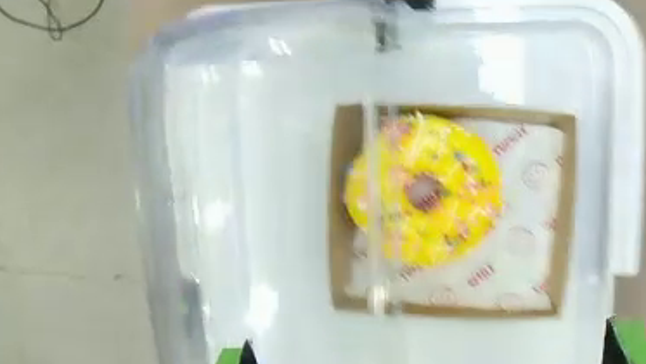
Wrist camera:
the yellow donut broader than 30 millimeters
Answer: yes
